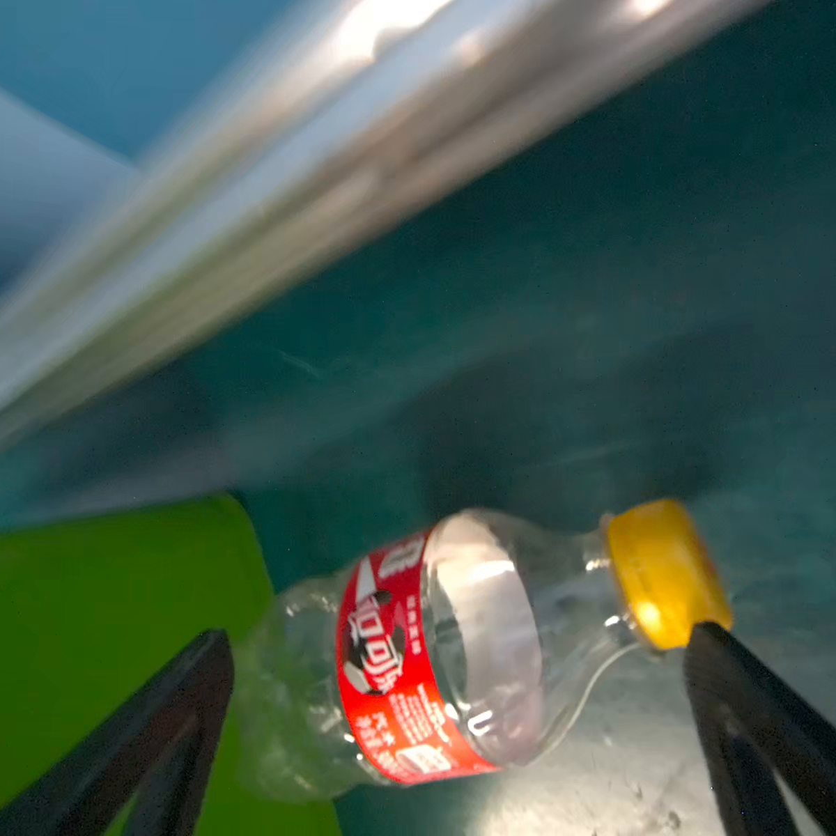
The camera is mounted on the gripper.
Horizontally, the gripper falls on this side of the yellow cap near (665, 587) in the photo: left
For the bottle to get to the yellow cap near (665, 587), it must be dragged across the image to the right.
